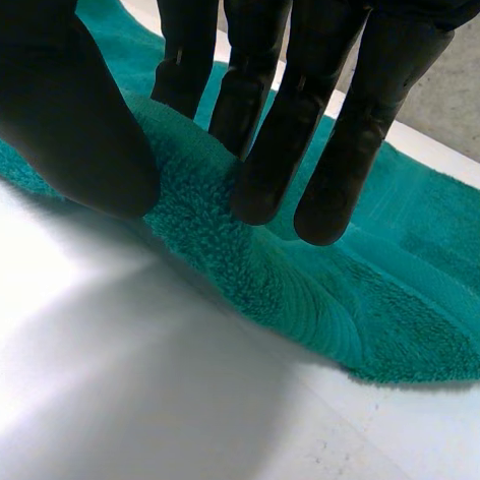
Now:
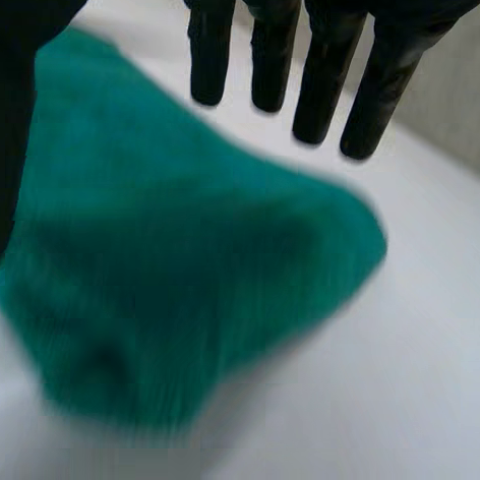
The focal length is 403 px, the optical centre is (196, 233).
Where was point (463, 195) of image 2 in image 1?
[453, 175]
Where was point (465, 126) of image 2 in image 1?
[449, 105]
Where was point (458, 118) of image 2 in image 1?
[440, 97]
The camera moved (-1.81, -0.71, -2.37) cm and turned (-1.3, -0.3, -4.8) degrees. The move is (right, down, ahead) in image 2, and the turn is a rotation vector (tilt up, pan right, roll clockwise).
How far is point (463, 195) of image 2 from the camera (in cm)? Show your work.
Match in image 1: (453, 175)
Lens distortion: small
Without the rotation = (453, 175) rotated by (1.3, 0.3, 4.8) degrees = (461, 187)
Disparity in y = 187 - 195 = -8 px, too small to triangulate
Estimated depth ≈ 48.4 cm
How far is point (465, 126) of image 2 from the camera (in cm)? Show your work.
Match in image 1: (449, 105)
Lens distortion: small
Without the rotation = (449, 105) rotated by (1.3, 0.3, 4.8) degrees = (464, 116)
Disparity in y = 116 - 126 = -10 px
Pixels from centre = 116 - 233 = -117 px
Depth = (focal length * move down - pixels from centre * move ahead) / disparity = (403 * (-0.71) - (-117) * (-2.37)) / (-10) = (-286.13 - 277.29) / (-10) = -563.42 / (-10) = 56.3 cm
